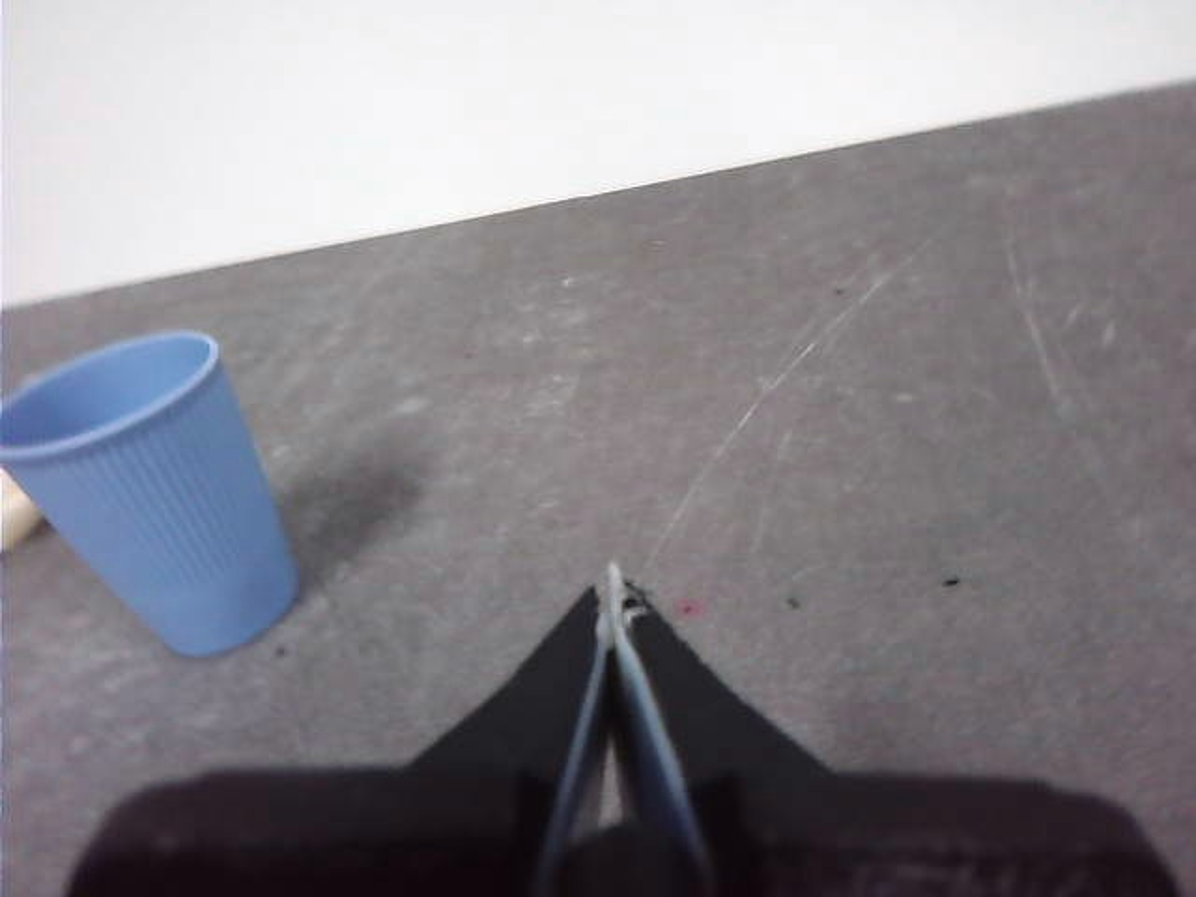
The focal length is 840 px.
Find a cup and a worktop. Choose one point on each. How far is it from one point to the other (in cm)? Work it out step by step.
Cup: pixel (154, 492), depth ≈ 28.2 cm
Worktop: pixel (896, 428), depth ≈ 35.9 cm
Offset across the image ≈ 27.4 cm
Depth offset = 35.9 − 28.2 = 7.7 cm
Total distance = √(offset across the image² + depth offset²) = √(27.4² + 7.7²) = 28.5 cm
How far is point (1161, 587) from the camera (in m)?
0.263
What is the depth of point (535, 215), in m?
0.713
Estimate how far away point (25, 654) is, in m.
0.352
